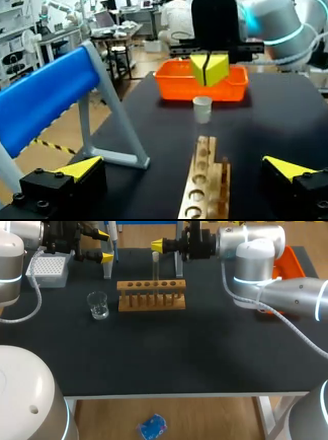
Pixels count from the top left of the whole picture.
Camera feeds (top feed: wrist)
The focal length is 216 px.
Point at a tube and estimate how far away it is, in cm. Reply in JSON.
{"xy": [202, 110], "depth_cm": 56.9}
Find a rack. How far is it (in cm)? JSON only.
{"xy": [195, 218], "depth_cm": 24.1}
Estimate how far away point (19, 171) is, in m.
0.153
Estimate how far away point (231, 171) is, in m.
0.404
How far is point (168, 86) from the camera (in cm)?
68.1
